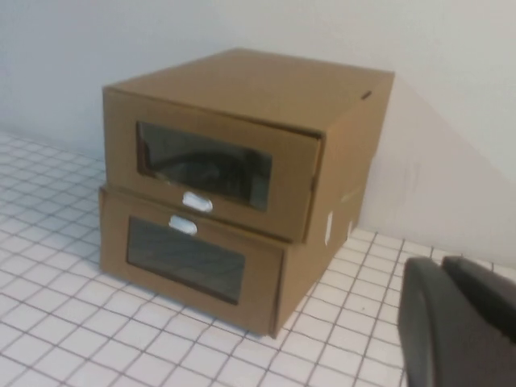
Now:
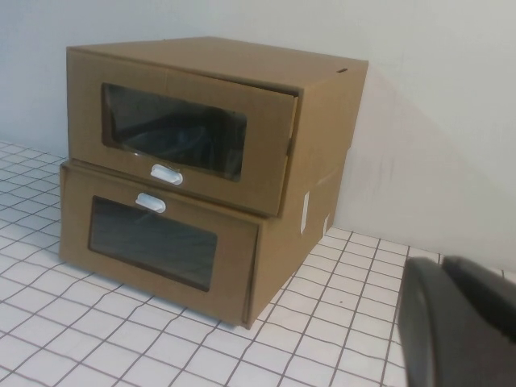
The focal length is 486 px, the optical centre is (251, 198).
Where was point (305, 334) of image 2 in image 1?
[328, 343]
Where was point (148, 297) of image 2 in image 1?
[182, 307]
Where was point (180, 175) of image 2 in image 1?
[210, 203]
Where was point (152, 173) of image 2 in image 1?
[184, 201]
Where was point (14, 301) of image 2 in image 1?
[60, 312]
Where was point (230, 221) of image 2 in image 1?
[257, 244]
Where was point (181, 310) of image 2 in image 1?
[212, 320]
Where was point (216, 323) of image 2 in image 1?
[244, 333]
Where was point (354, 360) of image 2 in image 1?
[373, 369]
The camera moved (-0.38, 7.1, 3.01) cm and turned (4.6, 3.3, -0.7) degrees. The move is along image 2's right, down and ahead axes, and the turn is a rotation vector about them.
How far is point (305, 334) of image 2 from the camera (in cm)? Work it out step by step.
Same point in image 1: (328, 343)
Lens distortion: small
Corrected for the turn = (328, 343) rotated by (-4.6, -3.3, 0.7) degrees = (299, 386)
Disparity in y = 386 - 334 = 52 px
Pixels from centre = 386 - 198 = 188 px
Depth = (focal length * move down - pixels from centre * move ahead) / disparity = (486 * 7.1 - 188 * 3.01) / 52 = (3450.6 - 565.88) / 52 = 2884.72 / 52 = 55.5 cm
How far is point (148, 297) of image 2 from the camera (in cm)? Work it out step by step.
Same point in image 1: (182, 307)
Lens distortion: small
Corrected for the turn = (182, 307) rotated by (-4.6, -3.3, 0.7) degrees = (150, 349)
Disparity in y = 349 - 297 = 52 px
Pixels from centre = 349 - 198 = 151 px
Depth = (focal length * move down - pixels from centre * move ahead) / disparity = (486 * 7.1 - 151 * 3.01) / 52 = (3450.6 - 454.51) / 52 = 2996.09 / 52 = 57.6 cm
